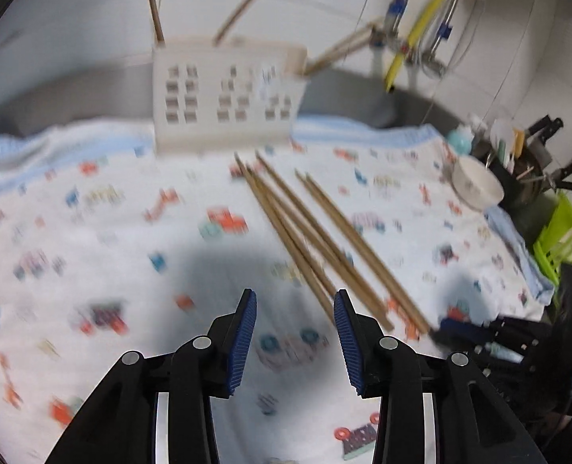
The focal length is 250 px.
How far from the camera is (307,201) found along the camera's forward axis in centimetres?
27.5

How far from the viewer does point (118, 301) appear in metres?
0.154

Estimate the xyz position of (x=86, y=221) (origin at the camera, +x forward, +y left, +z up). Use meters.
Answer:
(0.186, 0.200, 0.011)

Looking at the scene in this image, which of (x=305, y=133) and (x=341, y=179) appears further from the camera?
(x=305, y=133)

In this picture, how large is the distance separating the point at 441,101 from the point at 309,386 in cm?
69.8

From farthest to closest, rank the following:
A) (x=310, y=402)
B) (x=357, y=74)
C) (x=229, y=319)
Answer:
(x=357, y=74) → (x=310, y=402) → (x=229, y=319)

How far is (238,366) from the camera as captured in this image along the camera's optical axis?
78 millimetres

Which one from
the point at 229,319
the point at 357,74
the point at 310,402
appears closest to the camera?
the point at 229,319

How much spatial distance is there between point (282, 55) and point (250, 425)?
339 millimetres

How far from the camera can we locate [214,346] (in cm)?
7.8

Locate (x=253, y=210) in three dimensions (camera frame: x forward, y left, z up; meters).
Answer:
(0.246, 0.033, 0.022)

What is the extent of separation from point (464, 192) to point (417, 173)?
107 mm

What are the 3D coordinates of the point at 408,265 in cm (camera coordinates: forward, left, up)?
(24.8, -13.6, -3.7)

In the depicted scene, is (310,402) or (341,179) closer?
(310,402)

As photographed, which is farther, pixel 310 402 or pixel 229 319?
pixel 310 402

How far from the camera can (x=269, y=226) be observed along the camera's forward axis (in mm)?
238

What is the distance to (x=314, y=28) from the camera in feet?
0.996

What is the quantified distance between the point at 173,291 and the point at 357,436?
7.02 inches

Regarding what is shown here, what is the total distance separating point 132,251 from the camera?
0.184m

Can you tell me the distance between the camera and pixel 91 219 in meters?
0.189

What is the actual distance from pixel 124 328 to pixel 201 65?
25.3 cm

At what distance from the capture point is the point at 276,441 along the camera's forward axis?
0.390 ft

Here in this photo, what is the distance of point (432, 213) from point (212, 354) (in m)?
0.361
